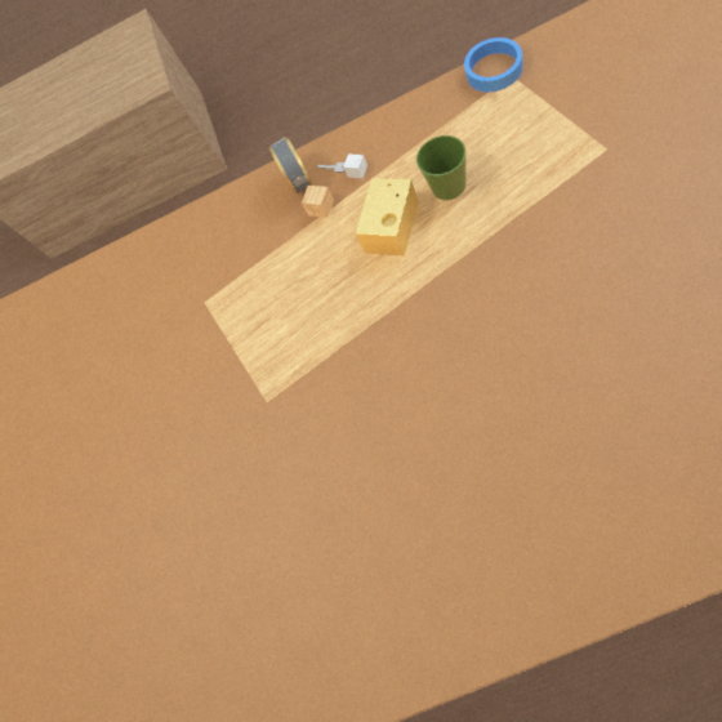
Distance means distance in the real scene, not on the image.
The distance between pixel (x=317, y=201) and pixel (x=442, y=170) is 199 mm.
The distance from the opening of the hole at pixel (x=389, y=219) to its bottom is 12 mm.
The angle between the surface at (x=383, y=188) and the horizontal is 2 deg.
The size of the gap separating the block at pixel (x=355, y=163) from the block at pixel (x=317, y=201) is 47 mm.
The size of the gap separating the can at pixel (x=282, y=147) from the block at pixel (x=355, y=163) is 55 mm.
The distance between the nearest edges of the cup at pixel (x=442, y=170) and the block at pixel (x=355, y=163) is 115 mm.
